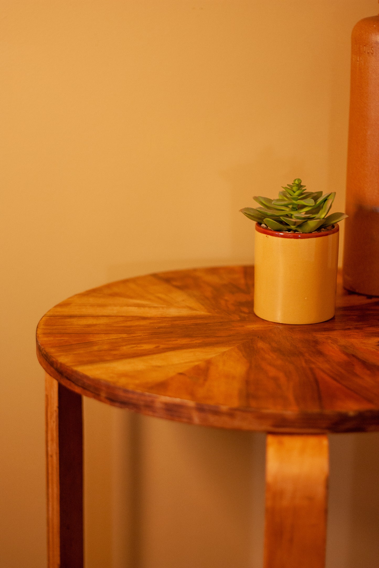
(1) Give the true size of the green succulent along its longest axis. [cm]
Solution: 10.0 centimetres
